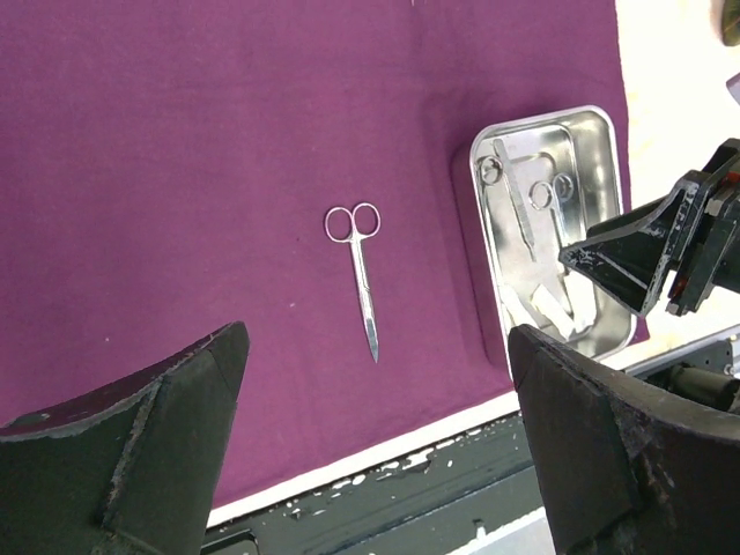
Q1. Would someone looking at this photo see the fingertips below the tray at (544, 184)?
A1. Yes.

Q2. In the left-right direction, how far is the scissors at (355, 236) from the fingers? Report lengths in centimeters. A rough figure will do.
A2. Close to 2 centimeters to the left.

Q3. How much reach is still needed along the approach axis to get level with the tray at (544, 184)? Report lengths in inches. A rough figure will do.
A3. 11 inches forward.

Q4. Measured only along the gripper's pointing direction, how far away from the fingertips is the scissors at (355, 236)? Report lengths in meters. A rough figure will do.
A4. Something like 0.19 meters.

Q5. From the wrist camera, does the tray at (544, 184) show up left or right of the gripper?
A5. Right, as far as I can tell.

